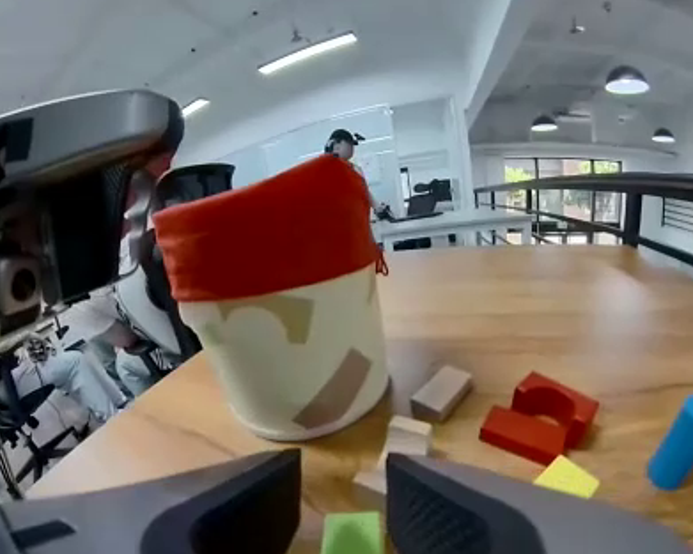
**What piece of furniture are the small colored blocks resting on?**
A wooden table

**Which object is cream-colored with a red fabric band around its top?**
A drawstring container

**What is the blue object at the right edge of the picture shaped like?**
A cylinder

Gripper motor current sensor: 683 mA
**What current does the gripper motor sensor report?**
The gripper motor current sensor reports 683 mA.

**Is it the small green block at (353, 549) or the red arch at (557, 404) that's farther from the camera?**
the red arch

